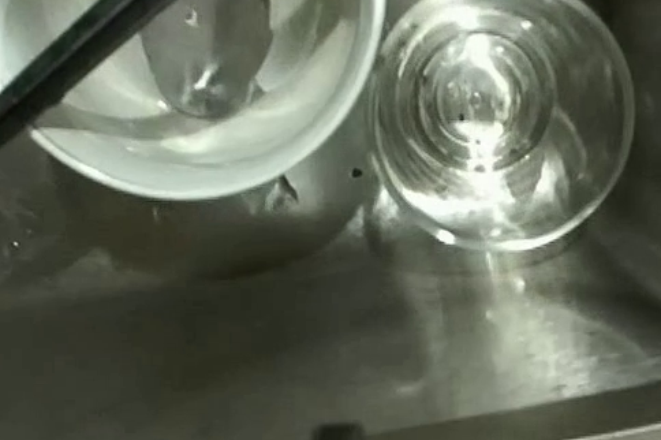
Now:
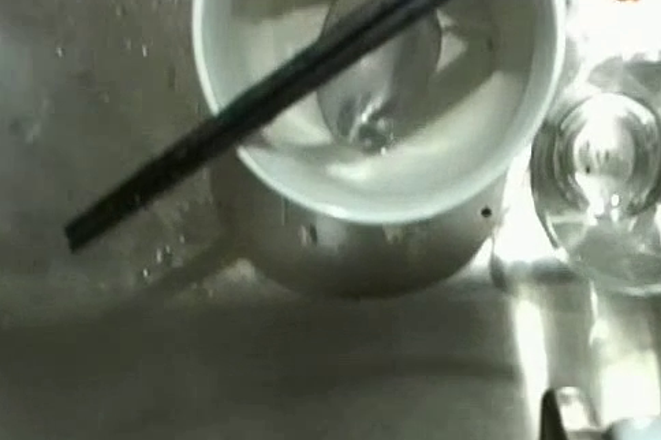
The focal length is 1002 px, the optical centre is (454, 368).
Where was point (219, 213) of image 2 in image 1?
[63, 200]
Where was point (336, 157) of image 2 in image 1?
[175, 129]
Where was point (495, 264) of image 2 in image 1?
[370, 228]
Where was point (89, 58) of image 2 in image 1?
out of view
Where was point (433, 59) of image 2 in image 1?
[264, 10]
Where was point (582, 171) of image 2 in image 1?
[457, 119]
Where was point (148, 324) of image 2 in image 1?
[1, 327]
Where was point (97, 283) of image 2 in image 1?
out of view
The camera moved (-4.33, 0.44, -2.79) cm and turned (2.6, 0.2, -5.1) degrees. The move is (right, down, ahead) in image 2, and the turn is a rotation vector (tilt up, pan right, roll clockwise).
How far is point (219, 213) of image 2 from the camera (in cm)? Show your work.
Same point in image 1: (63, 200)
Lens distortion: small
With the camera's turn undone = (63, 200) rotated by (-2.6, -0.2, 5.1) degrees = (76, 212)
Disparity in x = 76 − 219 = -143 px
Pixels from centre = 76 − 454 = -378 px
Depth = (focal length × move right − pixels from centre × move ahead) / disparity = (1002 × (-4.33) − (-378) × (-2.79)) / (-143) = (-4338.66 − 1054.62) / (-143) = -5393.28 / (-143) = 37.7 cm
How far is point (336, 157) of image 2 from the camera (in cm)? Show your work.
Same point in image 1: (175, 129)
Lens distortion: small
With the camera's turn undone = (175, 129) rotated by (-2.6, -0.2, 5.1) degrees = (194, 153)
Disparity in x = 194 − 336 = -142 px
Pixels from centre = 194 − 454 = -260 px
Depth = (focal length × move right − pixels from centre × move ahead) / disparity = (1002 × (-4.33) − (-260) × (-2.79)) / (-142) = (-4338.66 − 725.4) / (-142) = -5064.06 / (-142) = 35.7 cm
